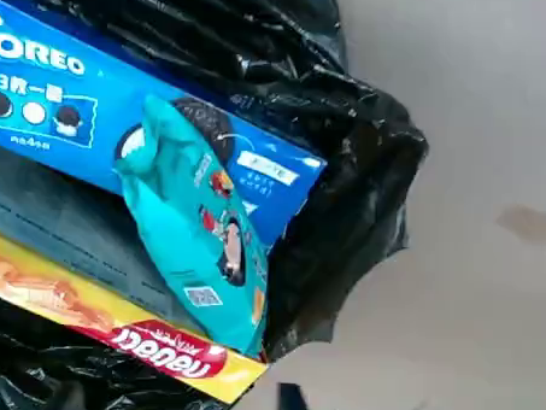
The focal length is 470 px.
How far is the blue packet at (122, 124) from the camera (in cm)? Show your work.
Physical size ≈ 6.2 cm
Edges: (96, 184), (150, 63)
Apparent size = √((150 - 96)² + (184 - 63)²) = 133 px
Distance = focal length × physical size / apparent size = 470 × 6.2 / 133 = 21.9 cm
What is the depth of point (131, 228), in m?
0.261
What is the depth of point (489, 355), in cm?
41.0
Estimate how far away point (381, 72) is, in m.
0.265
